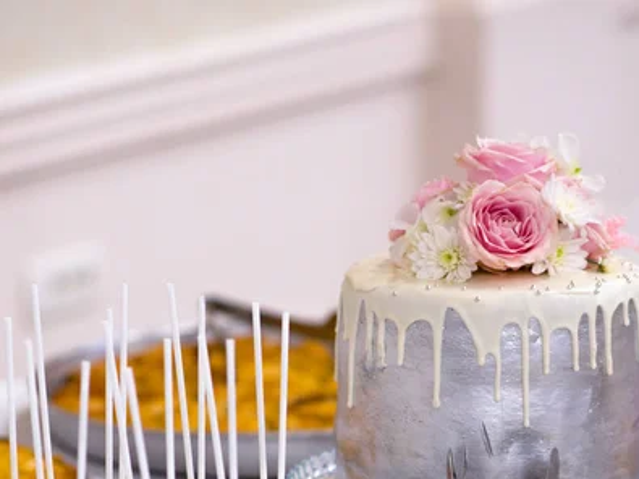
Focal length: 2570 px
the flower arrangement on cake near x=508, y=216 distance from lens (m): 1.56
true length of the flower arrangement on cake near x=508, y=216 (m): 0.14
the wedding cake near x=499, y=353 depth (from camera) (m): 1.55
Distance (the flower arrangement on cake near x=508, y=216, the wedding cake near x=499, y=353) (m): 0.09
